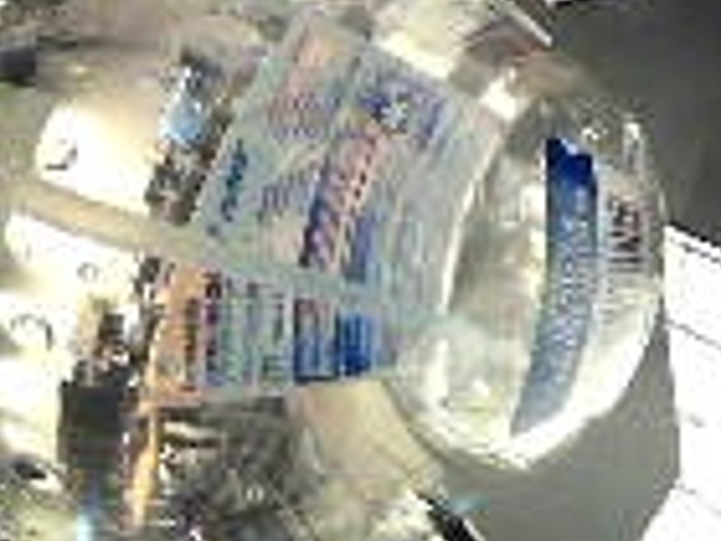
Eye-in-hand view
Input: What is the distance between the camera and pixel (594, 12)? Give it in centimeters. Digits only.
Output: 33.3
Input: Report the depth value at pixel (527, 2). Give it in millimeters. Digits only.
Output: 433
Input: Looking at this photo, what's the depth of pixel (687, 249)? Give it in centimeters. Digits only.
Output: 21.2
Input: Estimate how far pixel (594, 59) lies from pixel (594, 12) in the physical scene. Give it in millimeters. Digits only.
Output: 78
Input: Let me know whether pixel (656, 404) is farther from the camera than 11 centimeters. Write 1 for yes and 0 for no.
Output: 1
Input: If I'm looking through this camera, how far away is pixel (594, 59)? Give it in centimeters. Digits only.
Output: 32.7
